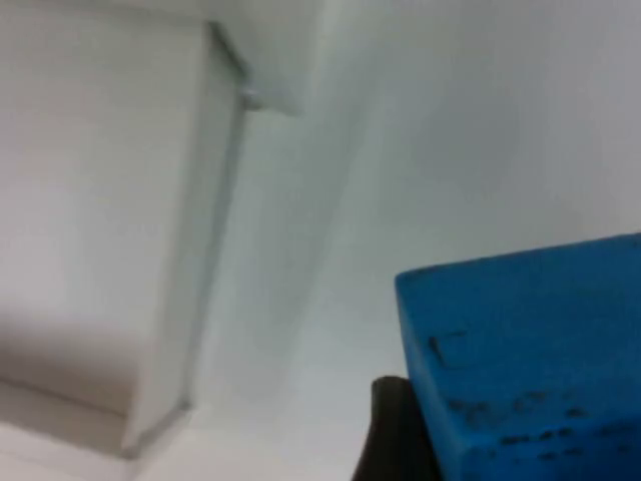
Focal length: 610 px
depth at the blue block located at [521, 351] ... 0.081 metres
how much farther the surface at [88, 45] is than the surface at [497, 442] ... 0.249 metres
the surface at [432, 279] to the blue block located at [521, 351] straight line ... 0.019 metres
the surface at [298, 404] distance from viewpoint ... 0.300 metres
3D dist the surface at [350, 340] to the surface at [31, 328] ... 0.162 metres
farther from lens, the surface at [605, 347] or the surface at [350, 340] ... the surface at [350, 340]
